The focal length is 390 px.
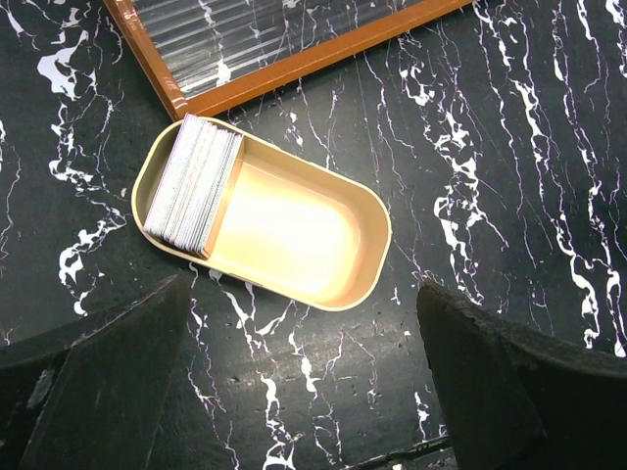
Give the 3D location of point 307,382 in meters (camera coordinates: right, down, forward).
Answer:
(0.001, 0.120, 0.317)

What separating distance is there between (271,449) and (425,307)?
231 mm

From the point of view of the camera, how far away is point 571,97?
42.4 centimetres

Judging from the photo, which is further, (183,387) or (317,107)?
(317,107)

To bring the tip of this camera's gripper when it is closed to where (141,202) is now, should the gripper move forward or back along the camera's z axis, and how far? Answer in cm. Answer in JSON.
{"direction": "forward", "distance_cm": 12.1}

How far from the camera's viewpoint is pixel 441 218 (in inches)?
14.39

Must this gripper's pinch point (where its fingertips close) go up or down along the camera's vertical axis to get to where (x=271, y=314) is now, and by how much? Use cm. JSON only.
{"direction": "down", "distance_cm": 4.4}

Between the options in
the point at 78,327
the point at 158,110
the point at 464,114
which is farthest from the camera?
the point at 464,114

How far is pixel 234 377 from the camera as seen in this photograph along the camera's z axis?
303 millimetres

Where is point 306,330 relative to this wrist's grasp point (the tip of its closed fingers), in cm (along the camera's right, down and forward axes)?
(0.2, 5.9, 17.2)

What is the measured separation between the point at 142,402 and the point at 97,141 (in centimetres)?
25.2

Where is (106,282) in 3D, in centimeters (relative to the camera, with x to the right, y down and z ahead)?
(-15.1, 3.4, 28.7)

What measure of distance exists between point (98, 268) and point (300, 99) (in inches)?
8.57

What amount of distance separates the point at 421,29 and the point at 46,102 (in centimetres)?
34.5

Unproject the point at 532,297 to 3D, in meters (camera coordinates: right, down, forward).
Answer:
(0.227, 0.060, 0.383)

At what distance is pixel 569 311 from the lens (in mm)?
392

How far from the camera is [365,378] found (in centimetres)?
33.0

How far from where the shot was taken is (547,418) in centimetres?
6.8

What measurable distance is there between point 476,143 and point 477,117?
28 mm

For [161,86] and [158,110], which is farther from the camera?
[158,110]

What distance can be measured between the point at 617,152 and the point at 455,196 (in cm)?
22.7

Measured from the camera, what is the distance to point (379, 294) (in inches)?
13.45

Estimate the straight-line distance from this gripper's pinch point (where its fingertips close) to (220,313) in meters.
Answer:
0.175

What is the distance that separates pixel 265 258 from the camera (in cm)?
31.4

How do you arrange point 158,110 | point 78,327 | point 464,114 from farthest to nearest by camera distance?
1. point 464,114
2. point 158,110
3. point 78,327

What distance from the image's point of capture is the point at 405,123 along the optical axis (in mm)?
367

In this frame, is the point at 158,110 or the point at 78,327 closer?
the point at 78,327
